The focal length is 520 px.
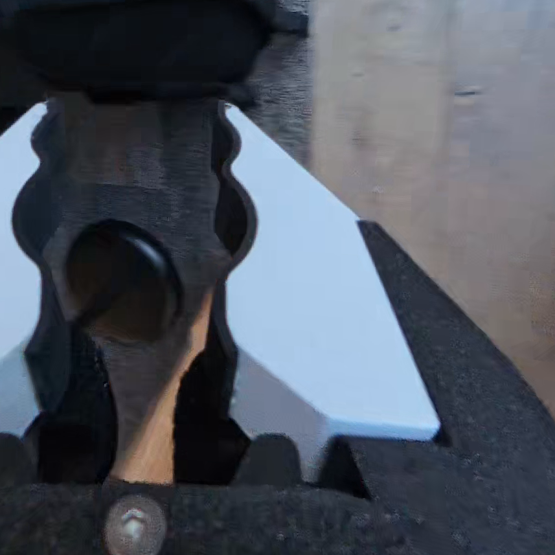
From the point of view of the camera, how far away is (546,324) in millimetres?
844

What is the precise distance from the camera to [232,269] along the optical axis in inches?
3.43

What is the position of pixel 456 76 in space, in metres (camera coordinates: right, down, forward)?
(0.217, -0.261, 0.700)

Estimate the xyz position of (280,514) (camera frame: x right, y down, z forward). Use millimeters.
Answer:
(-1, 22, 58)

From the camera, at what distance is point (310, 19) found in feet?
2.260

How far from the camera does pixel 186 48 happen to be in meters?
0.547

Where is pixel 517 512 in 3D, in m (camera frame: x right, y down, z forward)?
(0.023, 0.023, 0.069)

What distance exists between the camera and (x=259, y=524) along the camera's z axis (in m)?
0.057

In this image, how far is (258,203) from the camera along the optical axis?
9.3 centimetres

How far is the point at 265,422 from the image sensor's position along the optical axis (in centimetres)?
7.7

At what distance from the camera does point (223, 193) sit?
103mm

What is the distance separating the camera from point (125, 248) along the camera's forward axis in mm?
897
